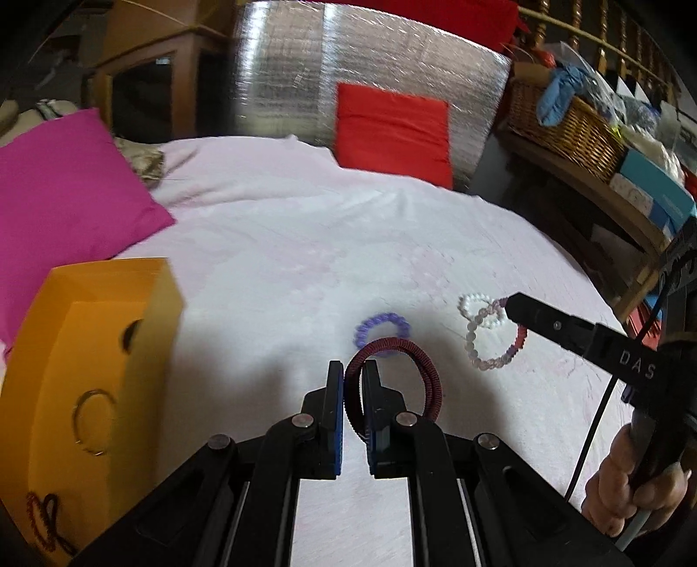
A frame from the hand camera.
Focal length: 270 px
From the viewpoint of this photo, the spot at x=146, y=330 is 0.16 m away.
The range from the camera to the spot at x=432, y=220 is 0.48 m.
The straight-line distance between the spot at x=219, y=449 and the spot at x=146, y=330 is 0.15 m.
